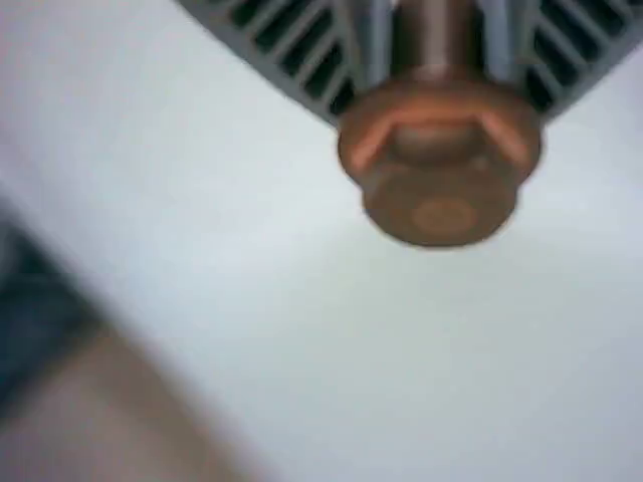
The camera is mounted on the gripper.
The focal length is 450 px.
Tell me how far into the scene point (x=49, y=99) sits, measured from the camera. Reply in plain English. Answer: As far as I can tell, point (x=49, y=99) is 0.13 metres from the camera.
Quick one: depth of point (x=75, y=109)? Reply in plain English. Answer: Point (x=75, y=109) lies at roughly 0.13 metres from the camera.
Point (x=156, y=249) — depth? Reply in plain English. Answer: Point (x=156, y=249) lies at roughly 0.15 metres from the camera.
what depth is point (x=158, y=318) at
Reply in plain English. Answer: The camera's distance to point (x=158, y=318) comes out to 0.16 metres.
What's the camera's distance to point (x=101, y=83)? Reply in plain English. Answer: The z-distance from the camera to point (x=101, y=83) is 0.13 metres.
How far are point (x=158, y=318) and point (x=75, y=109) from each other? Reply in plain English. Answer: Point (x=158, y=318) and point (x=75, y=109) are 0.07 metres apart.
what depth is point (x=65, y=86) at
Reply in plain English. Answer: The camera sees point (x=65, y=86) at a depth of 0.13 metres.
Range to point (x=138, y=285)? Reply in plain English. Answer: Relative to the camera, point (x=138, y=285) sits at a depth of 0.15 metres.
